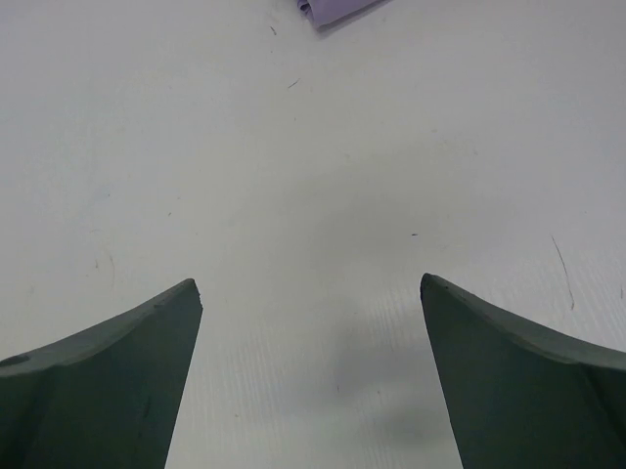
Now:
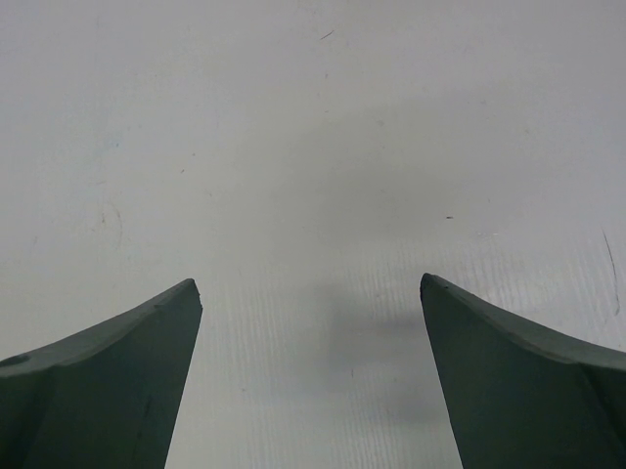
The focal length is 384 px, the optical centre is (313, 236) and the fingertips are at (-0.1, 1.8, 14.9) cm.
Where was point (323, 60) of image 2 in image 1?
[292, 104]
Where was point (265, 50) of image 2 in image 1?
[240, 100]
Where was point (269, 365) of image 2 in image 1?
[260, 389]
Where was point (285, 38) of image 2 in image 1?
[257, 88]
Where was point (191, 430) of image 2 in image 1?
[185, 458]
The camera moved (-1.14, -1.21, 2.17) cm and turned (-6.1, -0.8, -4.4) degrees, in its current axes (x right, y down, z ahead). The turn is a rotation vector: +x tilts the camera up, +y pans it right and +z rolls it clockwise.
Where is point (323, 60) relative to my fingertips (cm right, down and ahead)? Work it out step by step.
In image 1: (292, 104)
Lens distortion: small
With the camera's turn undone = (292, 104) rotated by (6.1, 0.8, 4.4) degrees = (309, 55)
Parallax in x = 309 - 323 = -14 px
Pixels from centre = 309 - 313 = -4 px
Depth = (focal length * move right - pixels from centre * move ahead) / parallax = (384 * (-1.14) - (-4) * 2.17) / (-14) = (-437.76 - (-8.68)) / (-14) = -429.08 / (-14) = 30.6 cm
Right of the camera = (x - centre x) * depth / focal length = (323 - 313) * 30.6 / 384 = 0.8 cm
Down from the camera = (y - centre y) * depth / focal length = (60 - 236) * 30.6 / 384 = -14.0 cm
Offset = (right, down, depth) - fingertips = (0.8, -14.0, 30.6) - (-0.1, 1.8, 14.9) = (0.9, -15.8, 15.7) cm
Between the fingers? no
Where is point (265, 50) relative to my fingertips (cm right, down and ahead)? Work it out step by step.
In image 1: (240, 100)
Lens distortion: small
With the camera's turn undone = (240, 100) rotated by (6.1, 0.8, 4.4) degrees = (255, 47)
Parallax in x = 255 - 265 = -10 px
Pixels from centre = 255 - 313 = -58 px
Depth = (focal length * move right - pixels from centre * move ahead) / parallax = (384 * (-1.14) - (-58) * 2.17) / (-10) = (-437.76 - (-125.86)) / (-10) = -311.9 / (-10) = 31.2 cm
Right of the camera = (x - centre x) * depth / focal length = (265 - 313) * 31.2 / 384 = -3.9 cm
Down from the camera = (y - centre y) * depth / focal length = (50 - 236) * 31.2 / 384 = -15.1 cm
Offset = (right, down, depth) - fingertips = (-3.9, -15.1, 31.2) - (-0.1, 1.8, 14.9) = (-3.8, -16.9, 16.3) cm
Between the fingers? no
